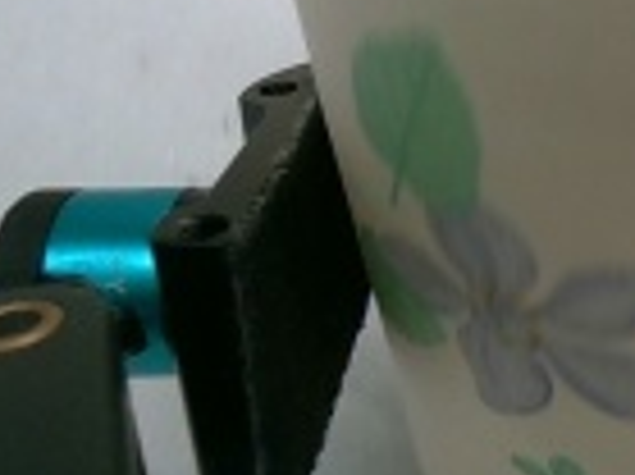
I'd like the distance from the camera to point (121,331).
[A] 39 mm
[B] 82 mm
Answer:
B
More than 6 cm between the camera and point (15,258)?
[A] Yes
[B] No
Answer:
A
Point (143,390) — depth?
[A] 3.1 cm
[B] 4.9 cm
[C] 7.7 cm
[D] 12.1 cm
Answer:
D
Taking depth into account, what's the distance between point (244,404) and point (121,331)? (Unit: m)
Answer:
0.011 m
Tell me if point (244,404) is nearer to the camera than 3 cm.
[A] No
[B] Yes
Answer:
A
